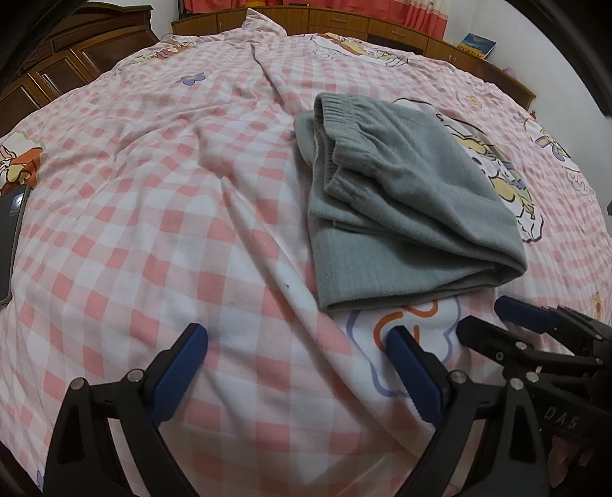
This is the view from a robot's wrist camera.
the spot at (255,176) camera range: 6.0 inches
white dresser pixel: Not in view
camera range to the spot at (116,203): 5.7 inches
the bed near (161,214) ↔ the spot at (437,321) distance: 7.1 inches
